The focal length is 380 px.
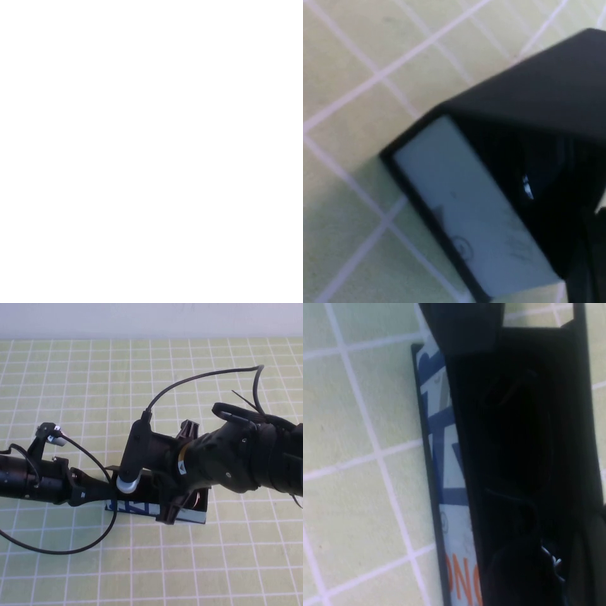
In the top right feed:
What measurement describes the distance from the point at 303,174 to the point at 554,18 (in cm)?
24.7

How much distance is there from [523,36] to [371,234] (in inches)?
7.16

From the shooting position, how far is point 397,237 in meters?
0.124

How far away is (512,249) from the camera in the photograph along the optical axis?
0.389ft

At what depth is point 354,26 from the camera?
0.155 meters

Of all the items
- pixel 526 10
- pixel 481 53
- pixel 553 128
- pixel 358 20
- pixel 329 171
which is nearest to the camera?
pixel 553 128

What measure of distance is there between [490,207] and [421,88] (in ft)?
0.230

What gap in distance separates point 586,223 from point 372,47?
108 mm

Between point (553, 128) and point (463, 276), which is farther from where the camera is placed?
point (463, 276)

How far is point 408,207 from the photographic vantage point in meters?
0.132

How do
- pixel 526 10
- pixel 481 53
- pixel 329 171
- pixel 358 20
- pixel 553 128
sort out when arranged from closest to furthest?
pixel 553 128 → pixel 329 171 → pixel 358 20 → pixel 481 53 → pixel 526 10

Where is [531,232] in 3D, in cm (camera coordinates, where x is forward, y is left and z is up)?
(11.3, -2.3, -2.4)

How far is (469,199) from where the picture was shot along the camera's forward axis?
0.119m

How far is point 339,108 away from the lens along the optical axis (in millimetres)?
132

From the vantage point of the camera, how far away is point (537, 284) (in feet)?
0.390

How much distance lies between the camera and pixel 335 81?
0.137 metres

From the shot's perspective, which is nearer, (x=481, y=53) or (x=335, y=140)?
(x=335, y=140)

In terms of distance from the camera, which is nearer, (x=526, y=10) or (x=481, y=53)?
(x=481, y=53)

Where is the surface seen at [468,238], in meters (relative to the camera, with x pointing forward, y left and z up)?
(0.127, -0.005, -0.029)

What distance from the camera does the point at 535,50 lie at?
9.99 inches

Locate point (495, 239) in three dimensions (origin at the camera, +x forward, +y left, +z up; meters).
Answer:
(0.121, -0.013, -0.028)

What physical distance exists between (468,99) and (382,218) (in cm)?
4.8
